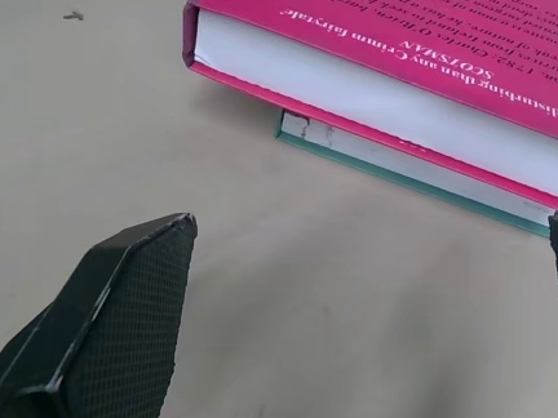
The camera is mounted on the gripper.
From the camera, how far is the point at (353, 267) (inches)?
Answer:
~6.9 inches.
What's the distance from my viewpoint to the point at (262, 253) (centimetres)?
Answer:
~17.3 centimetres.
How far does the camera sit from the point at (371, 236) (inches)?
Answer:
~7.4 inches.
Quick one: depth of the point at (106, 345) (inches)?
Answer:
~2.7 inches.
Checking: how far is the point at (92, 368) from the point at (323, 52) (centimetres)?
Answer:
~12.7 centimetres.
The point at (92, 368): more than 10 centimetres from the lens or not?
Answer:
No.
